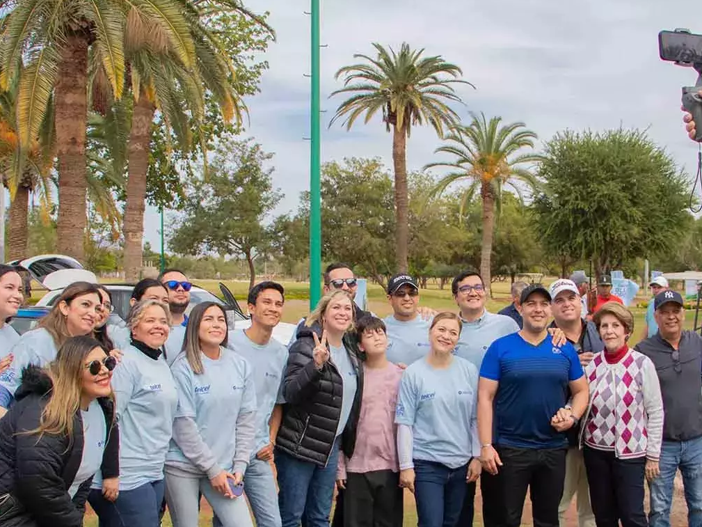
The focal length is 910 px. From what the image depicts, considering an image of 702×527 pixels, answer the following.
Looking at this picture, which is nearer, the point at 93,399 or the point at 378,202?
the point at 93,399

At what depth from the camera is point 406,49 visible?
110ft

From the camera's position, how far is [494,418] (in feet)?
21.4

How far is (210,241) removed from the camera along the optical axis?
151 ft

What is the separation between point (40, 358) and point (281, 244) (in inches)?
1660

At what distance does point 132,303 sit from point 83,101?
11.8 m

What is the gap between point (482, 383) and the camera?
21.3 ft

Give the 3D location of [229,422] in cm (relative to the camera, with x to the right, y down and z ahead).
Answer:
(-77, 101, 584)

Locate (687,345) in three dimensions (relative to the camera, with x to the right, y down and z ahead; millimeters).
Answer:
(2658, 649, 7049)

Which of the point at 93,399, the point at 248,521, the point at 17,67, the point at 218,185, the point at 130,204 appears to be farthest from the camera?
the point at 218,185

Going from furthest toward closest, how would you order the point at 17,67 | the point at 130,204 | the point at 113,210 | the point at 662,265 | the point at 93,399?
the point at 662,265, the point at 113,210, the point at 130,204, the point at 17,67, the point at 93,399

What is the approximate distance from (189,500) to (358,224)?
147 feet

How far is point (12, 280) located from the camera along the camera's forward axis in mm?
5955

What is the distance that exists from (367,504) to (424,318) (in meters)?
1.73

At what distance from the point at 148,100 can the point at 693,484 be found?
1586 centimetres

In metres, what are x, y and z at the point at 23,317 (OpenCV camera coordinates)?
(-3.87, 0.64, 11.02)

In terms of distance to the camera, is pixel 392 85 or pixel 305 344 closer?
pixel 305 344

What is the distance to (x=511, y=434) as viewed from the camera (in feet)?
21.1

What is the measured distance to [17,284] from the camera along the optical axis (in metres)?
5.99

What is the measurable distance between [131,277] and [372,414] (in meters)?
17.2

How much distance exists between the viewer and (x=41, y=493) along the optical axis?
4.15m

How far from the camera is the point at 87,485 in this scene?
4.88 metres

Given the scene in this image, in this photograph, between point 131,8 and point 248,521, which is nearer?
point 248,521
